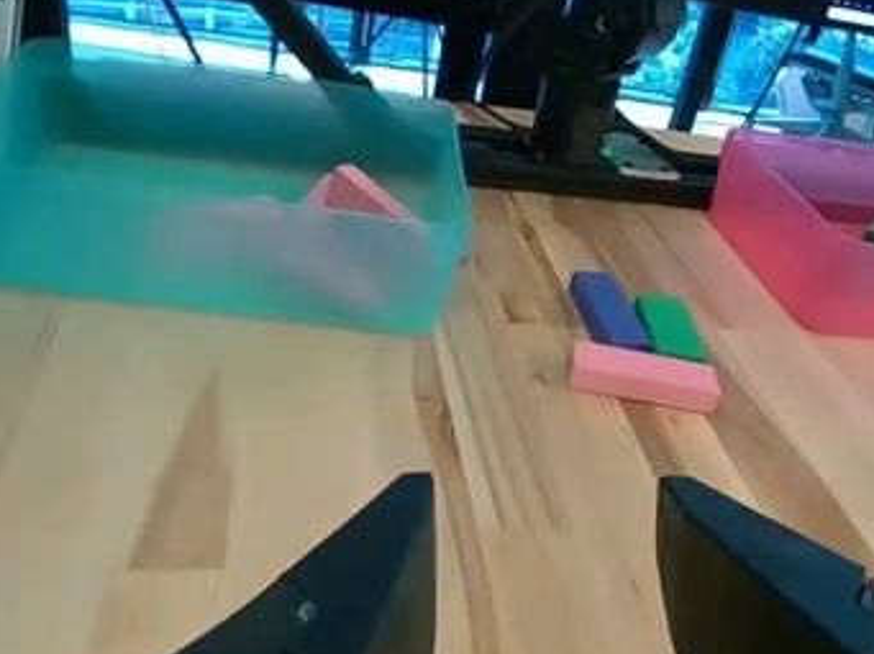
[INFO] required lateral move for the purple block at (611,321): right
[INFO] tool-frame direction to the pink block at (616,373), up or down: down
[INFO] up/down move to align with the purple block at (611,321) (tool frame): 8.2 cm down
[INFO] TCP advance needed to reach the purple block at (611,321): 33.7 cm
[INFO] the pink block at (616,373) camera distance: 41.3 cm
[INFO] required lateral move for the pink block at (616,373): right
